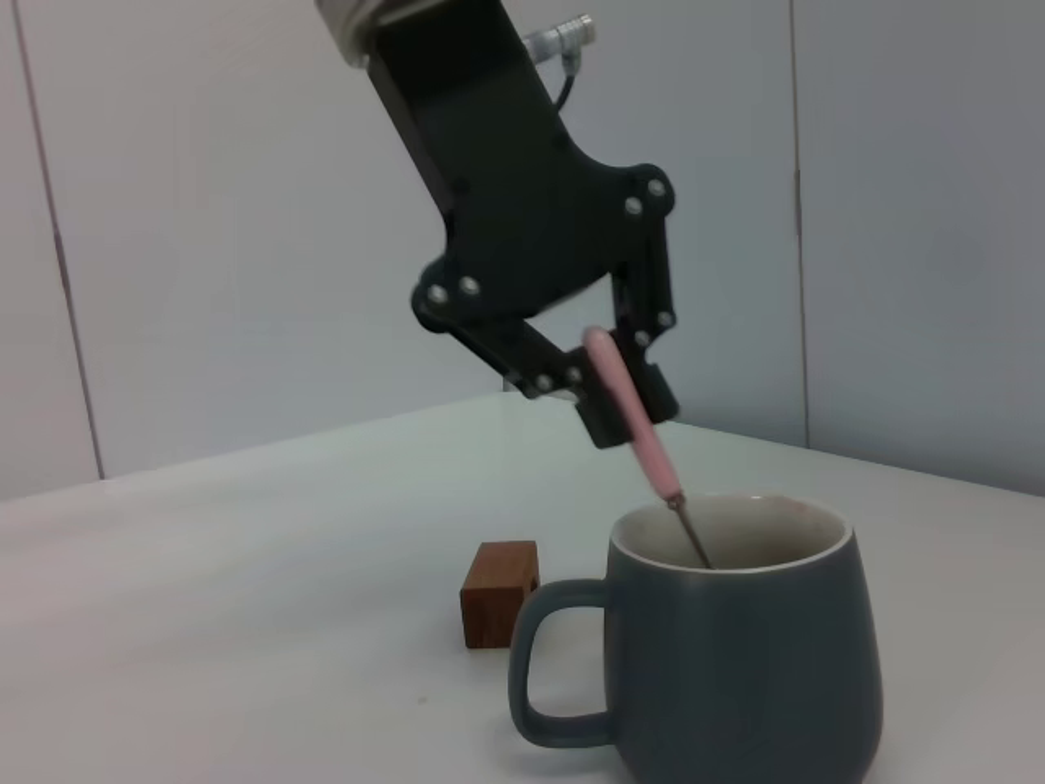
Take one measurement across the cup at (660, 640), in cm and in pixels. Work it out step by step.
Real size ≈ 11.8 cm
Edge pixels: (513, 640), (874, 640)
Size in pixels = 874 − 513 = 361 px
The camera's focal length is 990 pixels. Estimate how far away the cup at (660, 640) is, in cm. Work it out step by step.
Depth = focal length × real size / size in pixels = 990 × 11.8 / 361 = 32.4 cm
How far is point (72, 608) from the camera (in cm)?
55.8
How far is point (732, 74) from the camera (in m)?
0.748
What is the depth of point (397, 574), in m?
0.564
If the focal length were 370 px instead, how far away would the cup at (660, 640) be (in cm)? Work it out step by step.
Depth = focal length × real size / size in pixels = 370 × 11.8 / 361 = 12.1 cm
